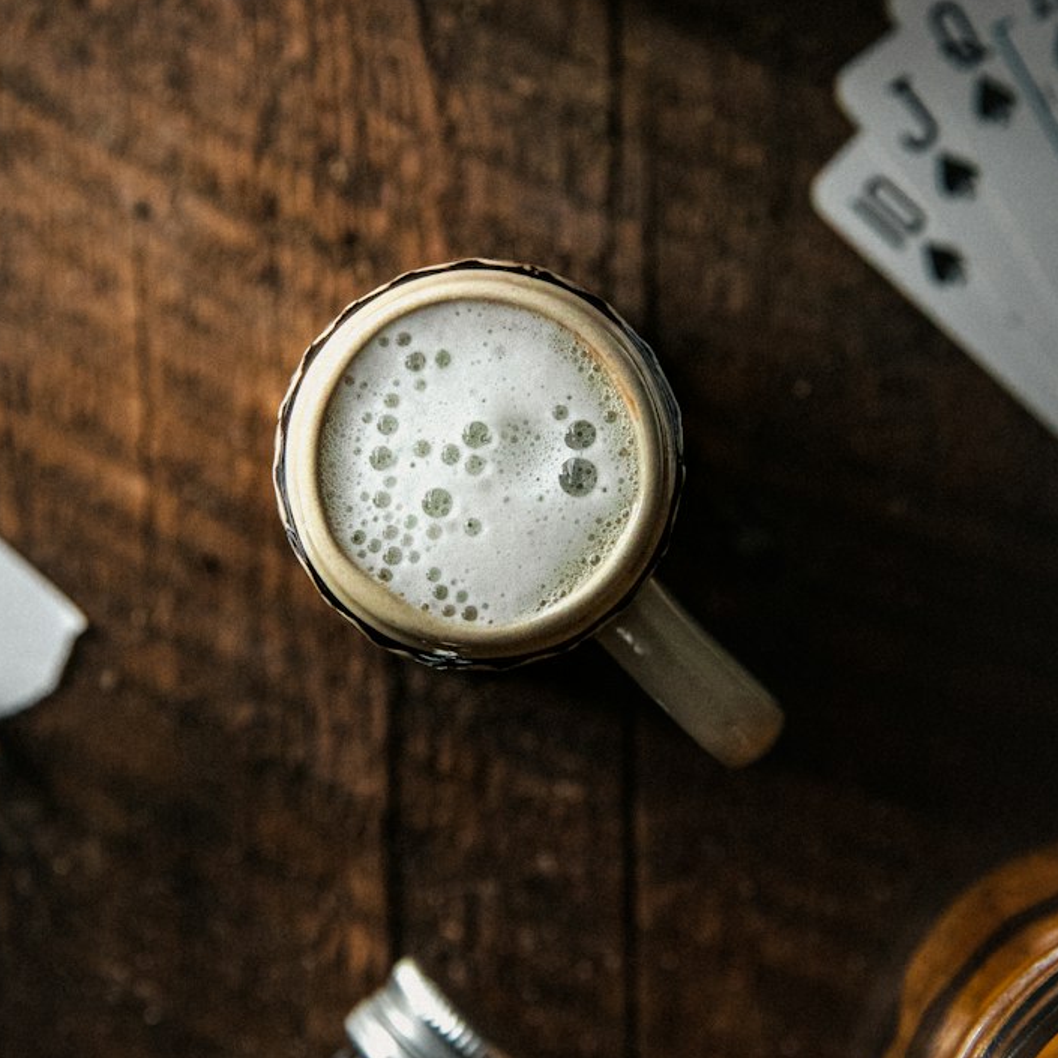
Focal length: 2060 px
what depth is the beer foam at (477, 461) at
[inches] Around 9.6 in.
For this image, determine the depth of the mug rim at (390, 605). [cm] Around 23.8 cm.
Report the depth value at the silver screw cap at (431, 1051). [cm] Around 24.1 cm.
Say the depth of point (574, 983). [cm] Around 27.9 cm.
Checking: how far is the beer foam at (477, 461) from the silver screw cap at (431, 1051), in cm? Around 6.9 cm.
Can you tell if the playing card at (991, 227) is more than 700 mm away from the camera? No.
